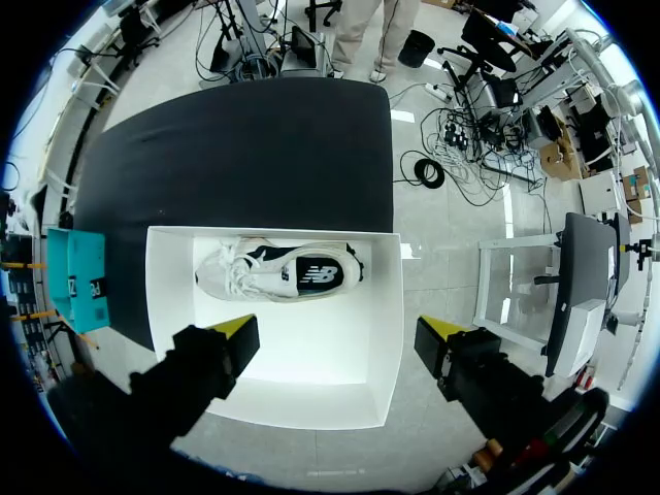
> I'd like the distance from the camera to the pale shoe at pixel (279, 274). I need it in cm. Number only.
29.5
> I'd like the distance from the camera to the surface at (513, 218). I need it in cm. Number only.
123.4
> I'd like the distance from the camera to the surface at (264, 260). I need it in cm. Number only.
30.9
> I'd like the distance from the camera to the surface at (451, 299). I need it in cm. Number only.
117.9
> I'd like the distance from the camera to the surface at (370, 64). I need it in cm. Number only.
124.9
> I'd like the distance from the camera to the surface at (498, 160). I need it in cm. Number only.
114.5
